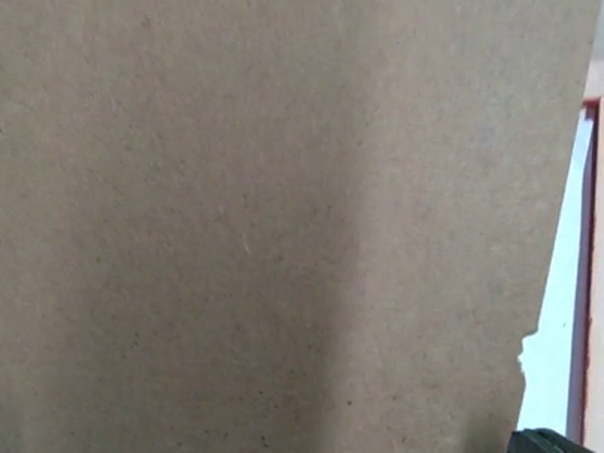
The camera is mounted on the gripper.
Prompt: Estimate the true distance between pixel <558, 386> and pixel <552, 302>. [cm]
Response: roughly 3.2 centimetres

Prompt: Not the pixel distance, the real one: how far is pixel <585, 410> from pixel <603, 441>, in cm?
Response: Approximately 1.2 centimetres.

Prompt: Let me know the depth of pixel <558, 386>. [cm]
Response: 23.1 centimetres.

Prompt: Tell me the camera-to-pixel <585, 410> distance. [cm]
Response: Estimated at 22.5 centimetres.

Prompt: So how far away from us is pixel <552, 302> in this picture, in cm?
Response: It's roughly 23.7 centimetres from the lens.

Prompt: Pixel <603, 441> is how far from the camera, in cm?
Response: The camera is 22.1 centimetres from pixel <603, 441>.

